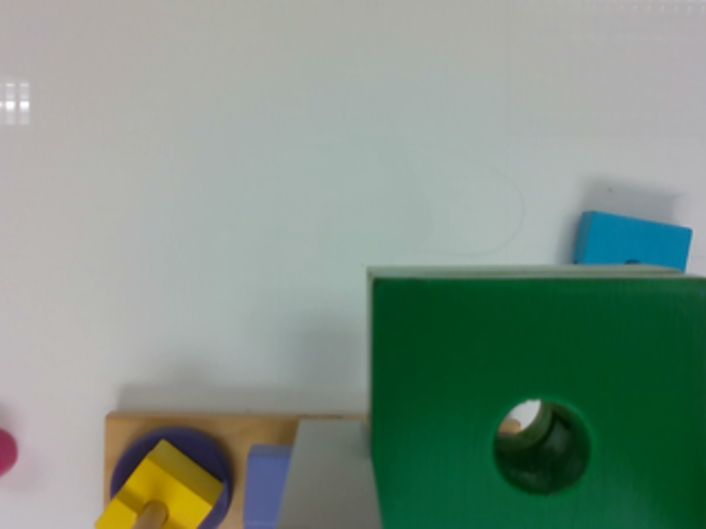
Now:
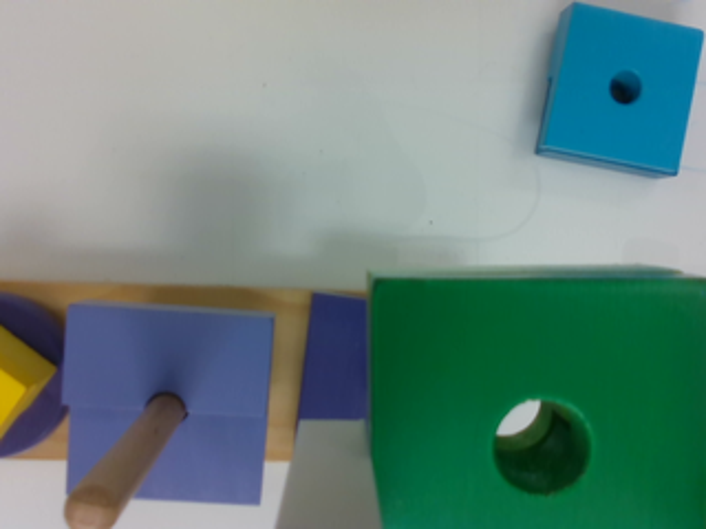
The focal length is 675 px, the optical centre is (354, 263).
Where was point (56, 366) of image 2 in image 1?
[222, 483]
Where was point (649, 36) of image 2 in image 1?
[652, 233]
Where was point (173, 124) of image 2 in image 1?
[297, 295]
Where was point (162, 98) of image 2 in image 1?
[289, 276]
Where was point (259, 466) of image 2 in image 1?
out of view
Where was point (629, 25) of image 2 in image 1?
[637, 226]
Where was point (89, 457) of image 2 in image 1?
out of view
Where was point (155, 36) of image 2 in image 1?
[285, 232]
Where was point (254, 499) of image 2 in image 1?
out of view
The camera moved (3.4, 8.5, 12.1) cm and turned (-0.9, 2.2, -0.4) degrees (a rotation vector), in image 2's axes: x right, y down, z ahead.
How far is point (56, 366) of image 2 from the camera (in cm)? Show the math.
Match in image 1: (222, 483)
Lens distortion: small
With the camera's turn undone = (222, 483) rotated by (0.9, -2.2, 0.4) degrees = (194, 472)
Parallax in x = 194 − 56 = 138 px
Pixels from centre = 194 − 354 = -160 px
Depth = (focal length × move right − pixels from centre × move ahead) ÷ parallax = (675 × 3.4 − (-160) × 12.1) ÷ 138 = (2295 − (-1936)) ÷ 138 = 4231 ÷ 138 = 30.7 cm
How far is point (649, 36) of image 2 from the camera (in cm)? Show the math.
Match in image 1: (652, 233)
Lens distortion: small
With the camera's turn undone = (652, 233) rotated by (0.9, -2.2, 0.4) degrees = (622, 225)
Parallax in y = 225 − 36 = 189 px
Pixels from centre = 225 − 263 = -38 px
Depth = (focal length × move down − pixels from centre × move ahead) ÷ parallax = (675 × 8.5 − (-38) × 12.1) ÷ 189 = (5737.5 − (-459.8)) ÷ 189 = 6197.3 ÷ 189 = 32.8 cm
